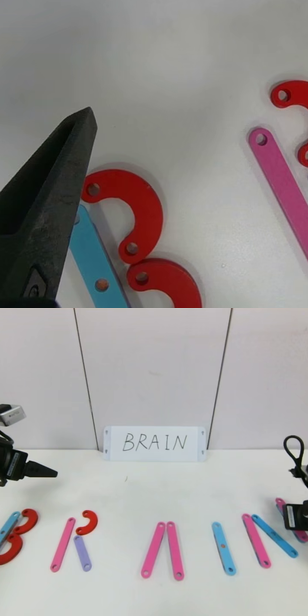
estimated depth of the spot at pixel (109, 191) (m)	0.265
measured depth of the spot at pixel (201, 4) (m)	0.266
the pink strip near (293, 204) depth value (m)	0.263
